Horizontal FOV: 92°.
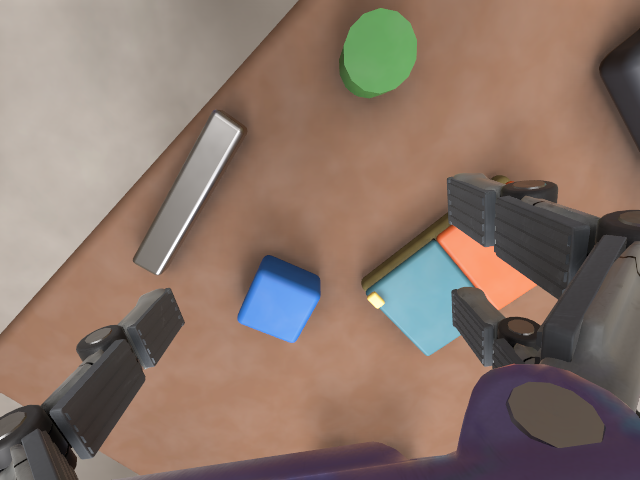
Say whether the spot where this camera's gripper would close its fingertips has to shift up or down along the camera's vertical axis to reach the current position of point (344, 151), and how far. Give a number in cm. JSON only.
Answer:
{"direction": "up", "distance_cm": 11.5}

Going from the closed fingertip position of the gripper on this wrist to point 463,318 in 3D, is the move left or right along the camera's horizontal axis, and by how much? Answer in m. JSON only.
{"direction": "right", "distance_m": 0.068}

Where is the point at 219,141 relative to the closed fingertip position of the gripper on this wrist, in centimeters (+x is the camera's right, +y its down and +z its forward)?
(-9.5, -11.6, 16.1)

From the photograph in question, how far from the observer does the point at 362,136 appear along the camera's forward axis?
0.331m

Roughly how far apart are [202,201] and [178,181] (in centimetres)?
3.0

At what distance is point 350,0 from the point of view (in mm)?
288

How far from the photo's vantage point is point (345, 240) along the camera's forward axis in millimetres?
373

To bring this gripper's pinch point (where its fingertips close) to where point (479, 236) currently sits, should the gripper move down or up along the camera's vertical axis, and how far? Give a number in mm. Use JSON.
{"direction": "up", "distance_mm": 21}

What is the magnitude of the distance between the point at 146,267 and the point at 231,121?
19.2 centimetres

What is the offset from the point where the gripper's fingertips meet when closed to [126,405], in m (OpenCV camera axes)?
(-0.062, 0.037, -0.039)

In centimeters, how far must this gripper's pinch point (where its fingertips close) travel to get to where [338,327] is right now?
29.0

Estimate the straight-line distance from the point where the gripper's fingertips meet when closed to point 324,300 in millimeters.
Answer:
263

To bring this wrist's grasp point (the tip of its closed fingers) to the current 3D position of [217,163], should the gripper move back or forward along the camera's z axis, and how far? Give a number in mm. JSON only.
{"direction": "forward", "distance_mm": 169}

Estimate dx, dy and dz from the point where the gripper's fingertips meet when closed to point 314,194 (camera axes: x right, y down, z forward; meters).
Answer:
(-0.002, -0.071, 0.207)

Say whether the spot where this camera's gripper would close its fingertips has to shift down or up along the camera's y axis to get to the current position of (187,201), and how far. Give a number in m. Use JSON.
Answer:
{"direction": "up", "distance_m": 0.060}

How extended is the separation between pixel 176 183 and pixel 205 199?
0.032 m

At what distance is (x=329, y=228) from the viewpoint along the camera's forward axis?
36.7cm

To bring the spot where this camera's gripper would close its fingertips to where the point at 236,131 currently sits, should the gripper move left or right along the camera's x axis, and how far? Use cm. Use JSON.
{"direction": "left", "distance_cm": 7.7}

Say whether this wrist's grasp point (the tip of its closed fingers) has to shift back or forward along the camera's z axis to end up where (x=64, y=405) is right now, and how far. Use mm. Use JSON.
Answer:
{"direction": "back", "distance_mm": 60}

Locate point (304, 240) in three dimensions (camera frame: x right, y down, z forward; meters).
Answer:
(-0.019, 0.001, 0.373)
